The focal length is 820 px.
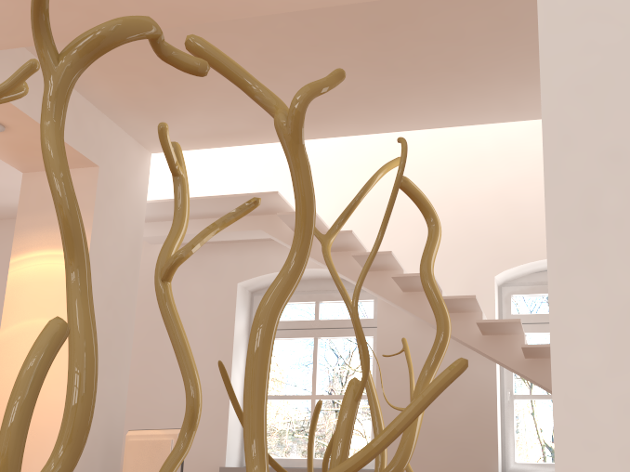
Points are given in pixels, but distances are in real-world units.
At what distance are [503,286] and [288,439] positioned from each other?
3278 millimetres

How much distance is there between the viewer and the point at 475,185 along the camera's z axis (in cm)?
708

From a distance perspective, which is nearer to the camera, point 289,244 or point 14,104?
point 14,104

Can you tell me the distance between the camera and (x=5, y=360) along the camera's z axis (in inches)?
223

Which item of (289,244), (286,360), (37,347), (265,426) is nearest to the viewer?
(37,347)

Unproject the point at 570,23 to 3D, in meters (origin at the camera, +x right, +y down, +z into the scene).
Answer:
(0.10, -0.08, 0.31)

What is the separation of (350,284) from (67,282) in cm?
706

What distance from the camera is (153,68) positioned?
17.6 ft

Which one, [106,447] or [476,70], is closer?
[476,70]

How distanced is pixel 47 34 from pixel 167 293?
0.71 ft

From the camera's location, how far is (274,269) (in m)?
7.39

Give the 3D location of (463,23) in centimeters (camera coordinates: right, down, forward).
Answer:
(84, -120, 471)

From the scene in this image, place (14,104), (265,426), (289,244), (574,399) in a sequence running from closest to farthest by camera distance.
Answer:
(574,399) → (265,426) → (14,104) → (289,244)

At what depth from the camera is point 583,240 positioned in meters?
0.29

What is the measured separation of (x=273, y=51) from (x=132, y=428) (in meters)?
3.87

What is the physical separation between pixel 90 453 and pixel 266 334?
17.8 ft

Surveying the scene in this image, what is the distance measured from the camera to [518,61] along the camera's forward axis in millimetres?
5075

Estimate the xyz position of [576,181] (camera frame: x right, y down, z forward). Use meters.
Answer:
(0.09, -0.02, 0.29)

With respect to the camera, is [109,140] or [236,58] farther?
[109,140]

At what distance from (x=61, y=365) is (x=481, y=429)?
10.6ft

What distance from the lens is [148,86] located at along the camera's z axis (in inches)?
221

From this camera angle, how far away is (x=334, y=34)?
16.0ft

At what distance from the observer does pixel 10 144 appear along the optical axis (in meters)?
5.62
